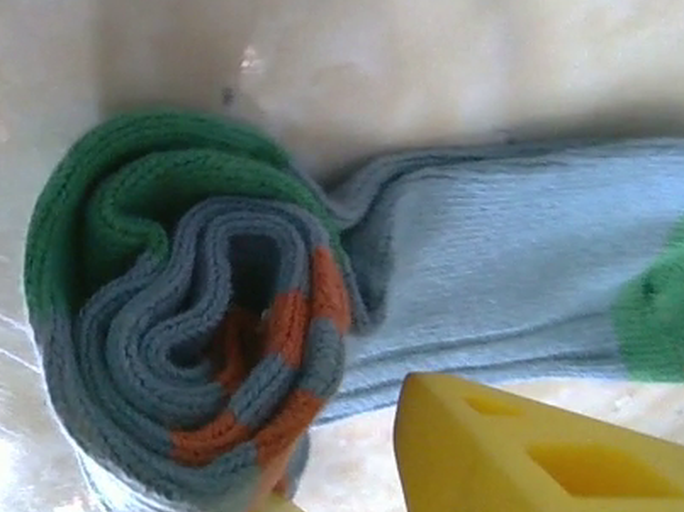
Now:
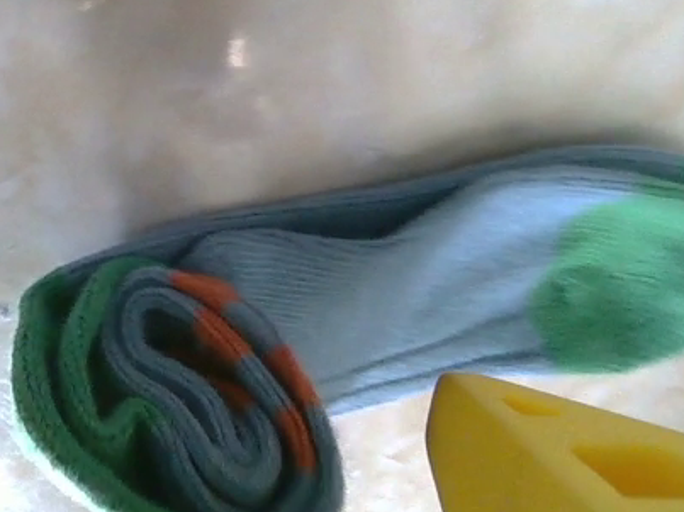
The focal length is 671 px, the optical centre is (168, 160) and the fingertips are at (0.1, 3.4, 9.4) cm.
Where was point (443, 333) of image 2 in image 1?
[536, 320]
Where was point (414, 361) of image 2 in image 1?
[498, 348]
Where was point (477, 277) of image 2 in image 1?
[590, 261]
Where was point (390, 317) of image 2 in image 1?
[502, 293]
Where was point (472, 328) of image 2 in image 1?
[562, 318]
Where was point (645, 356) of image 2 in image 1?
out of view
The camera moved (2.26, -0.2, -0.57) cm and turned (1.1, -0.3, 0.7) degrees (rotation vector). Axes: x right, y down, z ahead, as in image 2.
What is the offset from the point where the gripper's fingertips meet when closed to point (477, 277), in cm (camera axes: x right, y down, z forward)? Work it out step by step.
Same point in image 1: (590, 261)
Lens distortion: small
With the camera's turn undone = (590, 261) rotated by (-1.1, 0.3, -0.7) degrees = (597, 269)
Disparity in x = 597 - 477 = 120 px
Pixels from centre = 597 - 168 = 429 px
Depth = (focal length * move right - pixels from centre * move ahead) / disparity = (671 * 2.26 - 429 * (-0.57)) / 120 = (1516.46 - (-244.53)) / 120 = 1760.99 / 120 = 14.7 cm
Right of the camera = (x - centre x) * depth / focal length = (477 - 168) * 14.7 / 671 = 6.8 cm
Down from the camera = (y - centre y) * depth / focal length = (277 - 160) * 14.7 / 671 = 2.6 cm
Offset = (right, down, depth) - fingertips = (6.8, 2.6, 14.7) - (0.1, 3.4, 9.4) = (6.7, -0.8, 5.3) cm
Between the fingers? no
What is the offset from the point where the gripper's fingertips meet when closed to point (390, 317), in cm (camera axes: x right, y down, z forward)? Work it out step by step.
Same point in image 1: (502, 293)
Lens distortion: small
With the camera's turn undone = (502, 293) rotated by (-1.1, 0.3, -0.7) degrees = (509, 303)
Disparity in x = 509 - 390 = 119 px
Pixels from centre = 509 - 168 = 341 px
Depth = (focal length * move right - pixels from centre * move ahead) / disparity = (671 * 2.26 - 341 * (-0.57)) / 119 = (1516.46 - (-194.37)) / 119 = 1710.83 / 119 = 14.4 cm
Right of the camera = (x - centre x) * depth / focal length = (390 - 168) * 14.4 / 671 = 4.8 cm
Down from the camera = (y - centre y) * depth / focal length = (317 - 160) * 14.4 / 671 = 3.4 cm
Offset = (right, down, depth) - fingertips = (4.8, 3.4, 14.4) - (0.1, 3.4, 9.4) = (4.7, 0.0, 5.0) cm
Between the fingers? no
